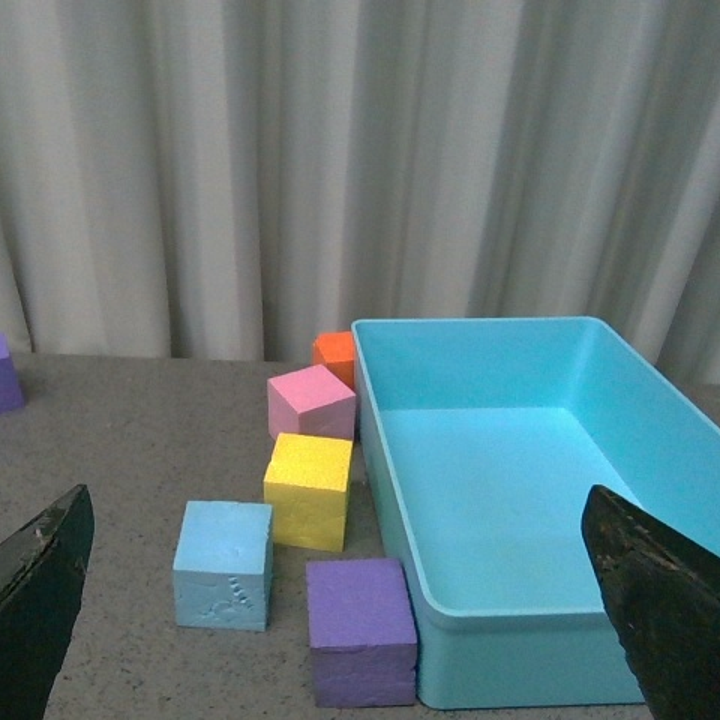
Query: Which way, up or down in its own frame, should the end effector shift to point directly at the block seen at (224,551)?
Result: down
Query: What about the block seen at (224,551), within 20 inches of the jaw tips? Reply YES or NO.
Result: YES
